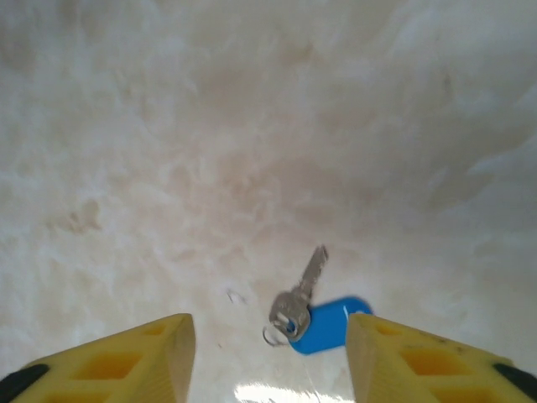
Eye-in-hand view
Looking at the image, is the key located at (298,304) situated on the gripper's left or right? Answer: Should be right.
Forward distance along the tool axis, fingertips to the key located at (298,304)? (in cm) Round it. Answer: Roughly 7 cm ahead of the tips.
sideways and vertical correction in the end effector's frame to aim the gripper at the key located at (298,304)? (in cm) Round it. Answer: Move the gripper 2 cm to the right and 6 cm down.
